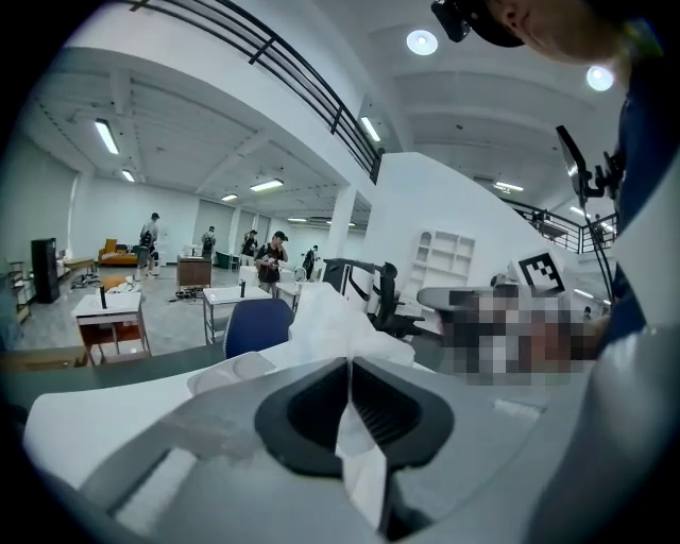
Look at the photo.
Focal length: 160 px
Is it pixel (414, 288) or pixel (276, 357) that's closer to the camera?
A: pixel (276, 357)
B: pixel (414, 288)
A
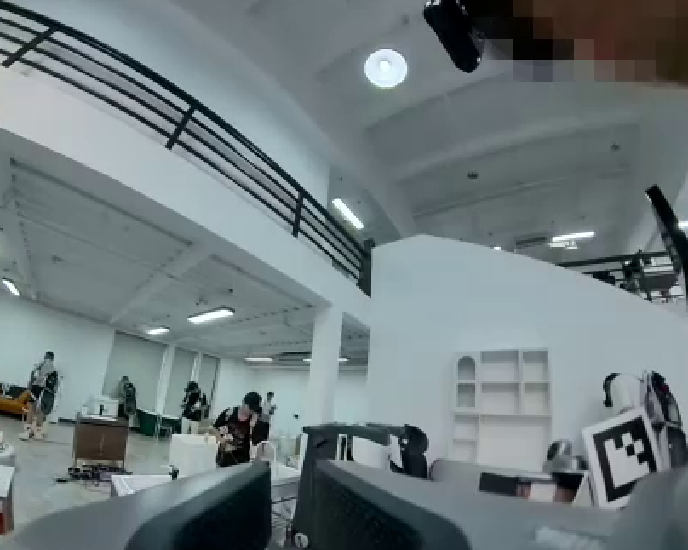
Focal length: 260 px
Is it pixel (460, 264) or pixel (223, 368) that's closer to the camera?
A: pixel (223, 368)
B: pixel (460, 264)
B
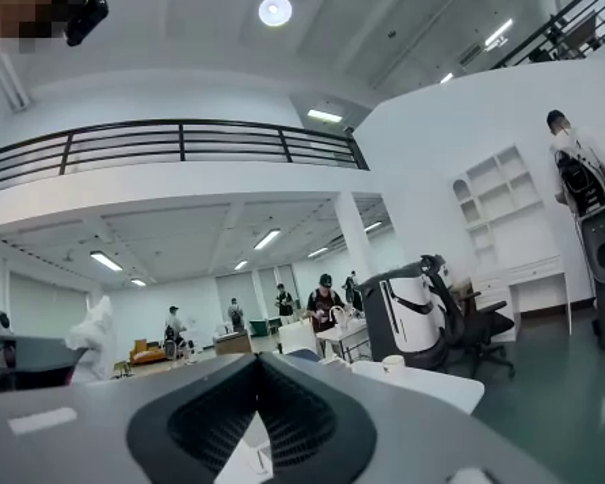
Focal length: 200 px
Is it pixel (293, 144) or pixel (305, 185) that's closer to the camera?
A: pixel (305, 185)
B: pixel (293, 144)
A
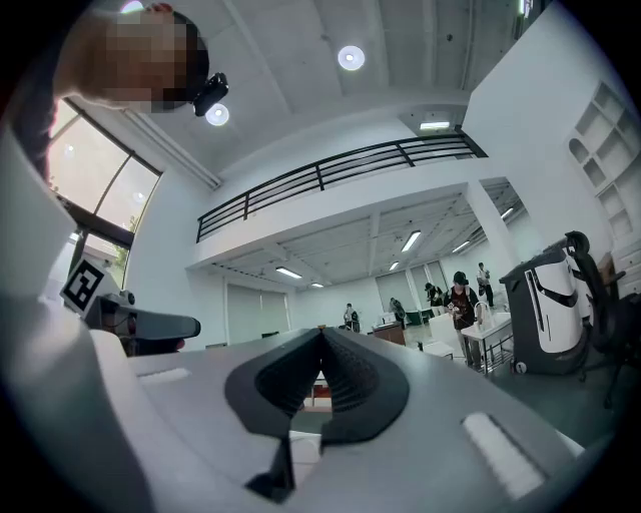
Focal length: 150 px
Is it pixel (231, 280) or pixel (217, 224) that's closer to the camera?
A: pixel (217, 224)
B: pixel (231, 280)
A
